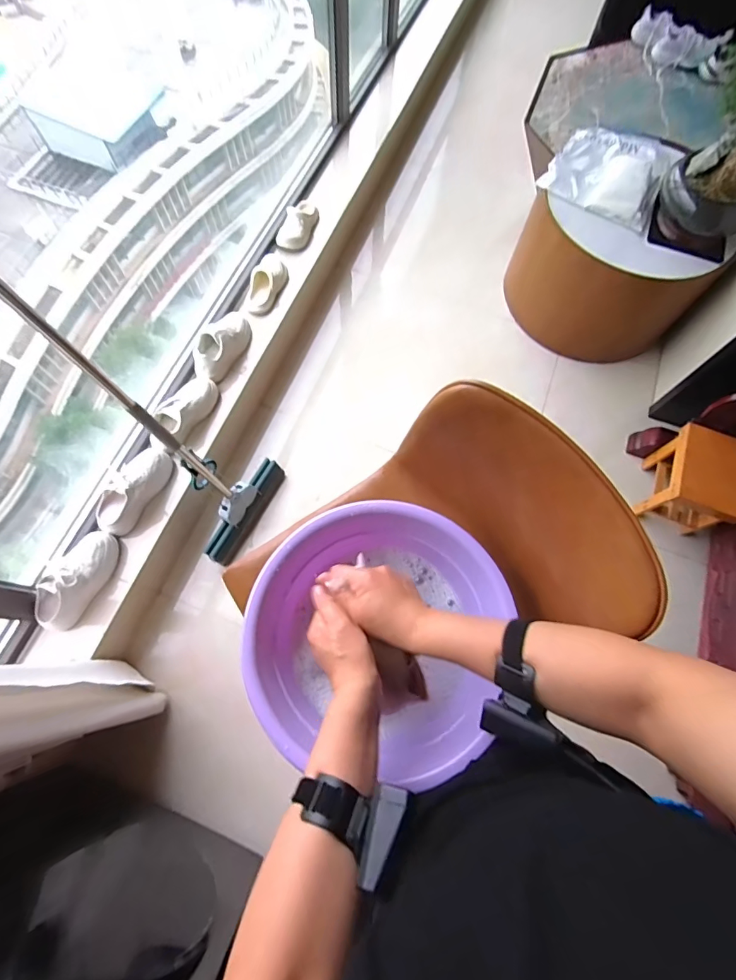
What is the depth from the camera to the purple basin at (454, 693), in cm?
57.0
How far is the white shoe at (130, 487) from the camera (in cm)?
127.6
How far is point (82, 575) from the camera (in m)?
1.137
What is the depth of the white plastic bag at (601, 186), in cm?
146.7
